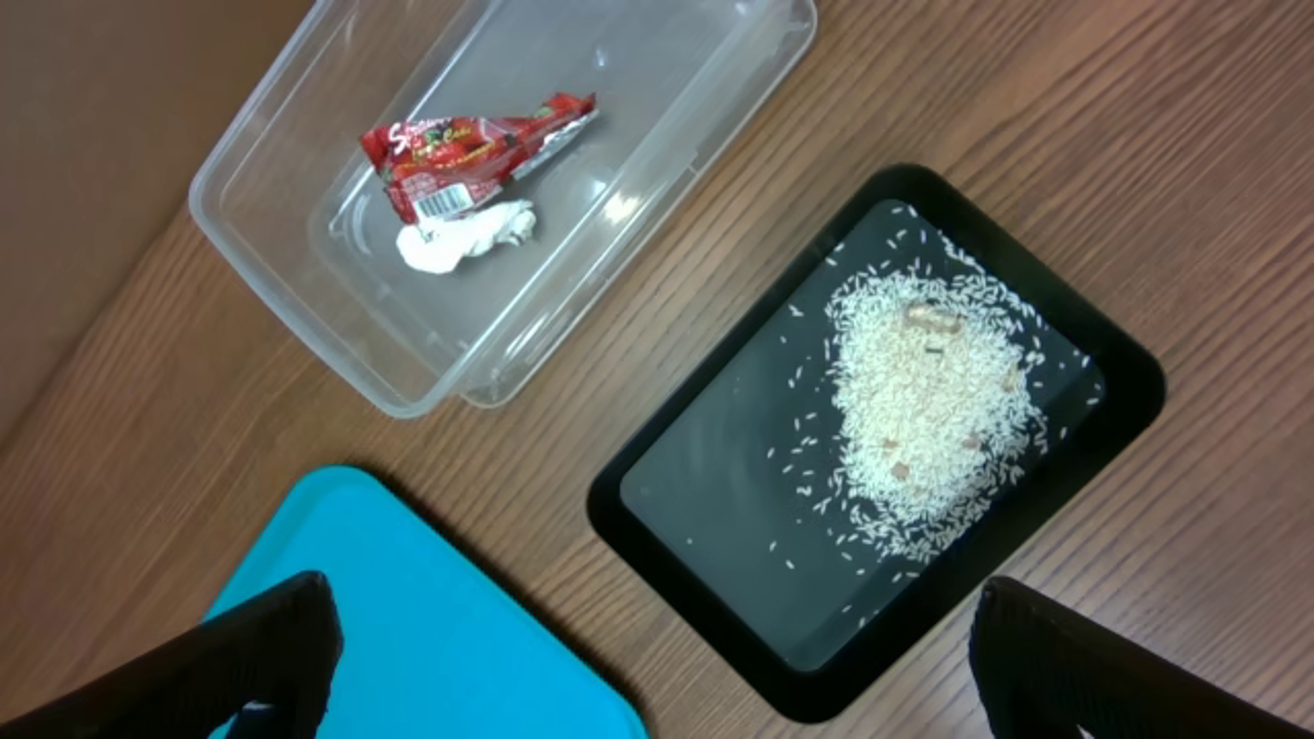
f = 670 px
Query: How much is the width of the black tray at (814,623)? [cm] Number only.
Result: 20.0
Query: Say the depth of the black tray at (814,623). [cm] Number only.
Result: 40.5
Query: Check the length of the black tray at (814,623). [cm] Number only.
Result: 29.3
